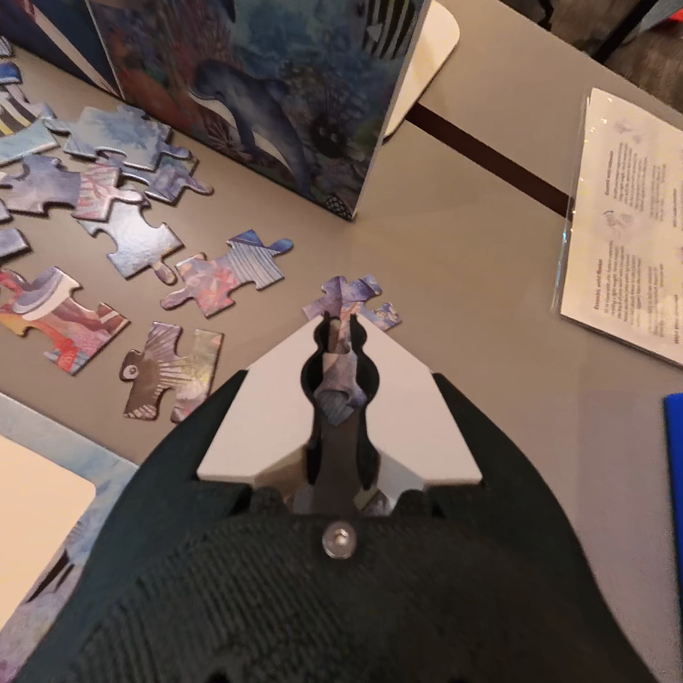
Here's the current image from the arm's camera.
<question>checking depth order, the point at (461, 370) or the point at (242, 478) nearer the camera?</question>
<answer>the point at (242, 478)</answer>
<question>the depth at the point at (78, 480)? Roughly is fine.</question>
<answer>0.12 metres</answer>
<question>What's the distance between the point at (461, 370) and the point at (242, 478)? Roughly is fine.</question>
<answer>0.14 metres</answer>
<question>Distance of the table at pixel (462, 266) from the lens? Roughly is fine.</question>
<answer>0.18 metres</answer>
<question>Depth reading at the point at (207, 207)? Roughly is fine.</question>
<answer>0.16 metres</answer>
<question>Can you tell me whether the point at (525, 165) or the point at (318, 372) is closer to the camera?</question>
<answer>the point at (318, 372)</answer>
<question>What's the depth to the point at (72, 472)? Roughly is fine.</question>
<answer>0.12 metres</answer>
